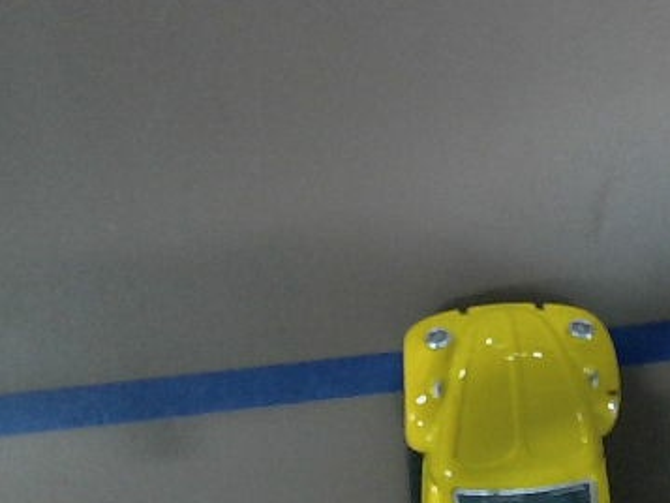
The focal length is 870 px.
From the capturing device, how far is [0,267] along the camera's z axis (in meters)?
0.208

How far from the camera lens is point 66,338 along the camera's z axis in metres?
0.210

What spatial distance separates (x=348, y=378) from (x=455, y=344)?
31mm

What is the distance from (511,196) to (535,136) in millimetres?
15

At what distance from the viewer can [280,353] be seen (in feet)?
0.684

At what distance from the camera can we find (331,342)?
0.682 feet

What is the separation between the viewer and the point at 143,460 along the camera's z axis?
21.3 cm

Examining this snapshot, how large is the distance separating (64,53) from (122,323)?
2.44 inches

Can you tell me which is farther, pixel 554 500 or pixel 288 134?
pixel 288 134

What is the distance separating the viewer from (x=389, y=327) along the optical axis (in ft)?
0.679

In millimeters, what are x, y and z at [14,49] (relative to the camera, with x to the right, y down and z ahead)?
(-70, -44, 202)

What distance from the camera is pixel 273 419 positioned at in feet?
0.690

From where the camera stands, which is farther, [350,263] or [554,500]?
[350,263]

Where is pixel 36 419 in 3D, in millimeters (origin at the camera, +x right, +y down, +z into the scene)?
(-70, 40, 212)

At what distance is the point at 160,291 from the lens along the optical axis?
207 mm

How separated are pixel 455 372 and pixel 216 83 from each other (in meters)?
0.084

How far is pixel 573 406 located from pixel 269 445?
74 millimetres

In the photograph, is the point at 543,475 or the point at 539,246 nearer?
the point at 543,475

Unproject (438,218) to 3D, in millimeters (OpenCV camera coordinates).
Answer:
(24, -8, 203)

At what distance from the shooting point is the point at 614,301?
0.671ft
